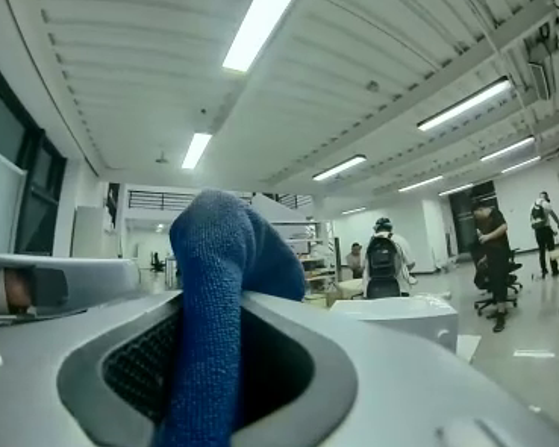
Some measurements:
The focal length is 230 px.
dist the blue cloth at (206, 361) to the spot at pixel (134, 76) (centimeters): 231
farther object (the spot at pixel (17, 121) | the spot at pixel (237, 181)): spot at pixel (237, 181)
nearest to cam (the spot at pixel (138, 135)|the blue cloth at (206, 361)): blue cloth at (206, 361)
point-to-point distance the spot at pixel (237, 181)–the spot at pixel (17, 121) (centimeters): 375
